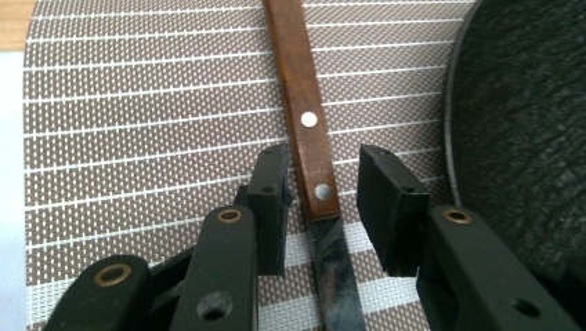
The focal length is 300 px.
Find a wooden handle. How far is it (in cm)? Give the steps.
Pixel: (292, 48)
Edges: (286, 111), (319, 104)
Size in the image = √((319 - 286)² + (111 - 104)²) = 34 px
Real size ≈ 1.2 cm
Depth = focal length · real size / size in the image = 300 · 1.2 / 34 = 10.6 cm
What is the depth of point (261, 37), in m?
0.128
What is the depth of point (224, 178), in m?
0.113
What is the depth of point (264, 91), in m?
0.123
